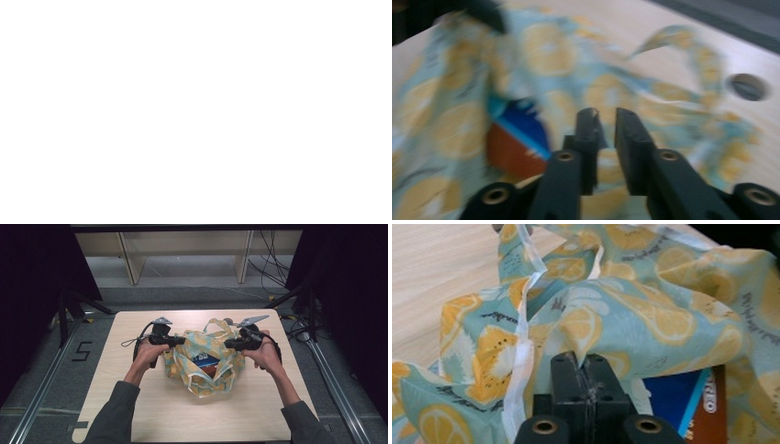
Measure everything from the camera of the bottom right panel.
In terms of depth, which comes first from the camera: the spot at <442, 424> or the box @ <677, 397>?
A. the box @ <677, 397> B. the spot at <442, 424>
B.
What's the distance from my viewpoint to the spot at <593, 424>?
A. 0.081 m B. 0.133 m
A.
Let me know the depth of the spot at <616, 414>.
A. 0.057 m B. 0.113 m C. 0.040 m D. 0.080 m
D.
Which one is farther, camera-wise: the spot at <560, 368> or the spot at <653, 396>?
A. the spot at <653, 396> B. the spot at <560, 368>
A.
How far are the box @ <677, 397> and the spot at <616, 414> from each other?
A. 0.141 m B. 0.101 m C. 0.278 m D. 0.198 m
A.
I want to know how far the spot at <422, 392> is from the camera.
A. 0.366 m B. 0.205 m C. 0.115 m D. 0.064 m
C.
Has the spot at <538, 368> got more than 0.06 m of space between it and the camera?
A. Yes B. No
A.
